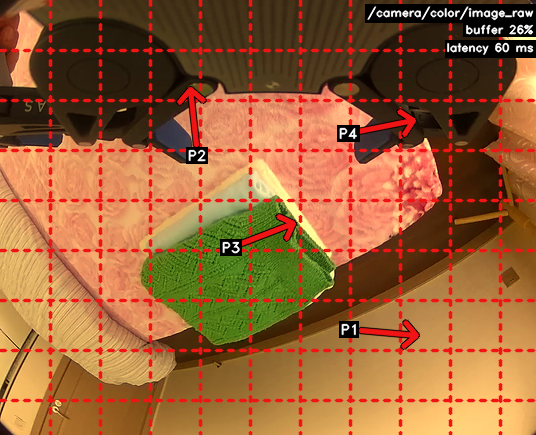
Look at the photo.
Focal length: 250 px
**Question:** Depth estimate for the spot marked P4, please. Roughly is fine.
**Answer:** Approximately 3in.

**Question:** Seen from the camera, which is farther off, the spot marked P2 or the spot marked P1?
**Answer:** The spot marked P1.

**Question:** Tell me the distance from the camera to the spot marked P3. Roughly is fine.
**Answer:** Approximately 14in.

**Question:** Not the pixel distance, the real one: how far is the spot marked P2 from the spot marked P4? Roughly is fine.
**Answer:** Approximately 3in.

